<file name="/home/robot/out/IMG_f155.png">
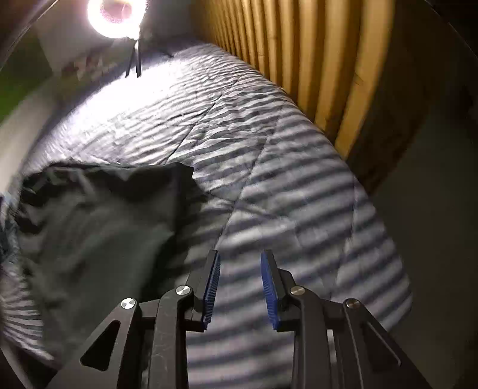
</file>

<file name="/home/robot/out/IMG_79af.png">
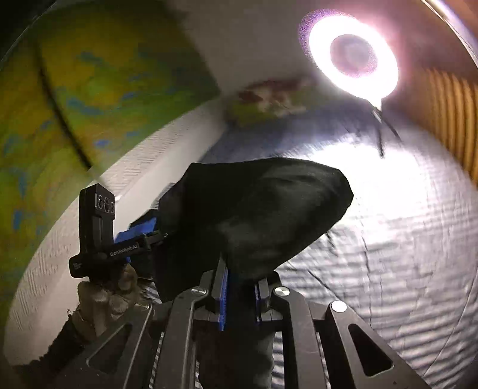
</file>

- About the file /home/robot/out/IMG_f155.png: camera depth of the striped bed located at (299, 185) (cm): 18.0
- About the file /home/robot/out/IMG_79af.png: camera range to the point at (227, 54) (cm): 149.2
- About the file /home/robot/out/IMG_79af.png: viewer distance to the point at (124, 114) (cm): 89.0
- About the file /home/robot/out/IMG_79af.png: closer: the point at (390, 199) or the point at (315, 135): point at (390, 199)
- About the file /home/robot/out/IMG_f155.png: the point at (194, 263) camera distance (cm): 15.4
